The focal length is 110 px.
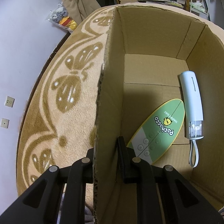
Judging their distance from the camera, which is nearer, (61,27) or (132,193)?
(132,193)

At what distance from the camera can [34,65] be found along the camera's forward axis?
30.32 inches

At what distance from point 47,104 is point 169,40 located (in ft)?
1.00

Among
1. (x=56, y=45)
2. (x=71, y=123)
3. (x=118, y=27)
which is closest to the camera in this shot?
(x=118, y=27)

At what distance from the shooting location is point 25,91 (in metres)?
0.77

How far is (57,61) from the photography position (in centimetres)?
27.8

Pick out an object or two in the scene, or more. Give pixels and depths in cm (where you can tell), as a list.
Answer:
- loop strap [197,156]
- cardboard box [155,34]: 12.9 cm
- green oval card [160,127]: 14.9 cm

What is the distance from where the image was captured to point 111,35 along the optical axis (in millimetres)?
77

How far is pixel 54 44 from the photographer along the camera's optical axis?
0.86 metres

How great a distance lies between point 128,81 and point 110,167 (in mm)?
140

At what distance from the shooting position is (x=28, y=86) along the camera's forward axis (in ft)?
2.59

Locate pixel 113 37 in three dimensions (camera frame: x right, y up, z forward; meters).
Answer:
(0.002, 0.071, 0.084)

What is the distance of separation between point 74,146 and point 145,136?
0.436ft

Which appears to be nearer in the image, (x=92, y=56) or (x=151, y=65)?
(x=151, y=65)

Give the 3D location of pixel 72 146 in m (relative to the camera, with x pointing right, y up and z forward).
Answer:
(-0.078, -0.069, 0.191)

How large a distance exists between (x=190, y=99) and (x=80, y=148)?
210mm

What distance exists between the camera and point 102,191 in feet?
0.22

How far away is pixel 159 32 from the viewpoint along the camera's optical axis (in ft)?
0.40
